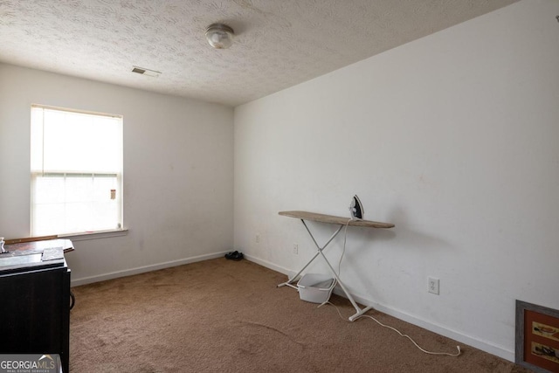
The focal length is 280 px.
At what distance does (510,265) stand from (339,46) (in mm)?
2094

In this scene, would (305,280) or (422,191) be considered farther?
(305,280)

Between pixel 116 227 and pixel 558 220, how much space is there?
4.14 m

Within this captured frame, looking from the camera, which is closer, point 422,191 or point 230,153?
point 422,191

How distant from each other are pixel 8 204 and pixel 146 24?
2.33 metres

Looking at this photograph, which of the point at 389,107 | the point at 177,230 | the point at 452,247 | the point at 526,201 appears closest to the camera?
the point at 526,201

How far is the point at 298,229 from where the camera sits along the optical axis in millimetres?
3443

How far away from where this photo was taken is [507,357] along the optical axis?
1.89m

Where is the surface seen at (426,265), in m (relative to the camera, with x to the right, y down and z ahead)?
(1.19, 0.64, 2.30)

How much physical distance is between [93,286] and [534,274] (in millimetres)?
3977

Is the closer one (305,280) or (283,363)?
(283,363)

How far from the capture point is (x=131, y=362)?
1.88 meters

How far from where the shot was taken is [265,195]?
3.95 m

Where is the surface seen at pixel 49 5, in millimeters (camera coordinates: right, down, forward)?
(-1523, -1196, 1876)

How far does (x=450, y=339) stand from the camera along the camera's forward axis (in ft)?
7.03

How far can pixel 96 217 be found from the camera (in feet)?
11.1

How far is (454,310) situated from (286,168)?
2.25m

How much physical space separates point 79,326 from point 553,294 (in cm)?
340

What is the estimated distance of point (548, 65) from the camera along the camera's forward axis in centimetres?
175

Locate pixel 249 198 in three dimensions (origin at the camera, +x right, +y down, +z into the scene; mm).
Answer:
(-450, 182, 4230)

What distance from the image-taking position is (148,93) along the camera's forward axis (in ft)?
12.1

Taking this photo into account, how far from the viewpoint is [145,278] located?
3.46 m

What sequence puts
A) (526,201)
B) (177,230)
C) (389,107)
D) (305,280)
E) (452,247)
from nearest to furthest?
(526,201)
(452,247)
(389,107)
(305,280)
(177,230)
